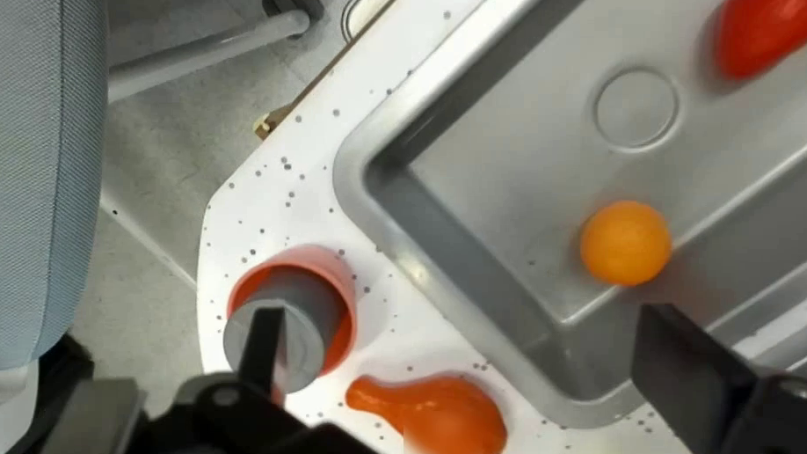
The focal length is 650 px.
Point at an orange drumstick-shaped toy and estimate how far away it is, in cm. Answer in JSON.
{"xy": [443, 419], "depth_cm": 29.9}
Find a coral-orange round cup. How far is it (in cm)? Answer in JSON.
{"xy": [318, 258], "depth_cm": 29.1}
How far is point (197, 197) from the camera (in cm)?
91.4
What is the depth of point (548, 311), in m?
0.35
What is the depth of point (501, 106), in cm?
31.9
